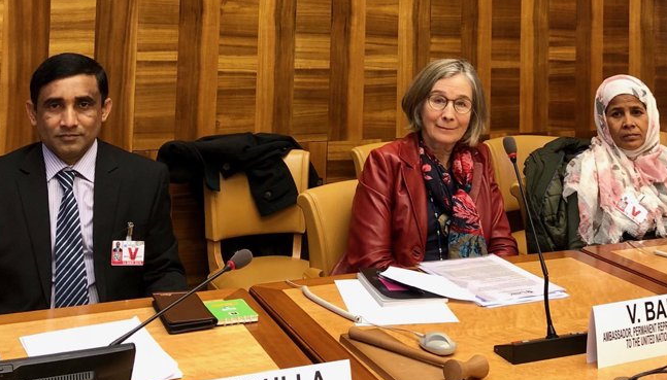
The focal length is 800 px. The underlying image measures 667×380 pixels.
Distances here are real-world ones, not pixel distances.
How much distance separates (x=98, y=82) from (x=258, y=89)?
1301 millimetres

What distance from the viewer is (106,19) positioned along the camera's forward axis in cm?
359

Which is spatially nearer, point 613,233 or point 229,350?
point 229,350

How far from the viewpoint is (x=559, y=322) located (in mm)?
1979

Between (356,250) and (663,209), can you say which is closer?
(356,250)

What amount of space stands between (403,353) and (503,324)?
371 millimetres

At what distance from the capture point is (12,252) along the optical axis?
8.17 ft

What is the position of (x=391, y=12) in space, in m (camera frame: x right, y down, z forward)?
(0.31, -0.94, 4.24)

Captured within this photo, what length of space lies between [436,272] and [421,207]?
0.59 metres

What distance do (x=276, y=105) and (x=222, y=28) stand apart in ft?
1.52

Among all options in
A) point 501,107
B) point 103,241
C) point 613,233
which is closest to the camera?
point 103,241

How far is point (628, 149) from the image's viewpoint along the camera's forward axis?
3565 millimetres

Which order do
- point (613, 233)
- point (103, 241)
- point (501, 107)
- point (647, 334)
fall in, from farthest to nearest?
point (501, 107) > point (613, 233) > point (103, 241) > point (647, 334)

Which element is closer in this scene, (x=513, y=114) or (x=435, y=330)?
(x=435, y=330)

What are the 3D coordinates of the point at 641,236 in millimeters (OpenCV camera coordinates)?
(1285, 193, 3323)

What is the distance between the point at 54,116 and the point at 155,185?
15.5 inches

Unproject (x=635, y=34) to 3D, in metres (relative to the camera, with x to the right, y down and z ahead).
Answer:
(1.86, -0.96, 4.92)

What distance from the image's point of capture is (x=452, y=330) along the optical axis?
1928 mm

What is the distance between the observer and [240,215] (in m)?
3.71

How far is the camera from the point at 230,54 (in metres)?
3.87

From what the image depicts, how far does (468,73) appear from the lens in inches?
120

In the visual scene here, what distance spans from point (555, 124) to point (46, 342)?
146 inches

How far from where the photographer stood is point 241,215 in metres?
3.71
